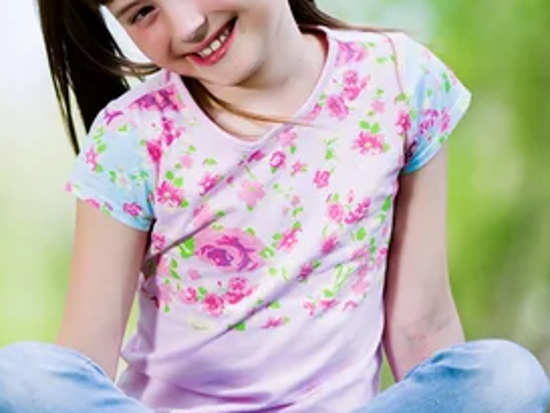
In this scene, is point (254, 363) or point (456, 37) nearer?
point (254, 363)

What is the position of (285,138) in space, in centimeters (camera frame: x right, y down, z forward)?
(2, -14, 320)

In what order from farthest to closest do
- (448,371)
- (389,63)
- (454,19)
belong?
(454,19)
(389,63)
(448,371)

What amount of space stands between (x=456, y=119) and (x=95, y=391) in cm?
104

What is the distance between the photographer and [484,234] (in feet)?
66.0

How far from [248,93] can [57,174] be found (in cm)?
2776

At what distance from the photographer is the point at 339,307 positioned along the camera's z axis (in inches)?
123

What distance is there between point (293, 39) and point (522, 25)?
14.7m

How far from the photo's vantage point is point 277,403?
10.1ft

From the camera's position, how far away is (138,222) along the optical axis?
312cm

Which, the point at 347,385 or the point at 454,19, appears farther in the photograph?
the point at 454,19

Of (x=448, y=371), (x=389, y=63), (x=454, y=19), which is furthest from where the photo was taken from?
(x=454, y=19)

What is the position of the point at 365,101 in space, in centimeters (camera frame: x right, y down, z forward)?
(18, -21, 324)

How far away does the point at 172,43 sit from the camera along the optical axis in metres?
3.01

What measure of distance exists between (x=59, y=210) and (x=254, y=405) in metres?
27.4

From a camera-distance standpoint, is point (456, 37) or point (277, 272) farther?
point (456, 37)

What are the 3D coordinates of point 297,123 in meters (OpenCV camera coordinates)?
(0.04, -0.16, 3.21)

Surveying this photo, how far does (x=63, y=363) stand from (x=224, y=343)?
439 millimetres

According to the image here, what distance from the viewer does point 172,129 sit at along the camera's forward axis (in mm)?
3192

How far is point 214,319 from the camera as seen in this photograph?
10.2 feet

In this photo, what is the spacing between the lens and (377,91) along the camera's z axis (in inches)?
128

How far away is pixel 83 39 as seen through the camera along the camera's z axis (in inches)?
130

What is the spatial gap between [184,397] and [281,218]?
396 mm
